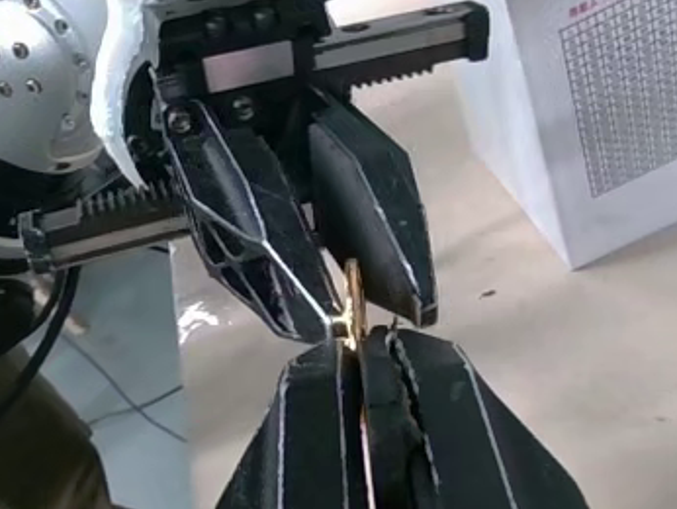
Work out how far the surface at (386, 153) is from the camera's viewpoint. 149 millimetres
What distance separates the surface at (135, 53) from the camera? 183 millimetres
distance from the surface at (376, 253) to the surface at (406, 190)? 14 millimetres
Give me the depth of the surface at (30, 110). 260 millimetres
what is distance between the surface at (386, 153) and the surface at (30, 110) 162 millimetres
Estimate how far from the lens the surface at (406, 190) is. 139 millimetres
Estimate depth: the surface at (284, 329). 135 millimetres
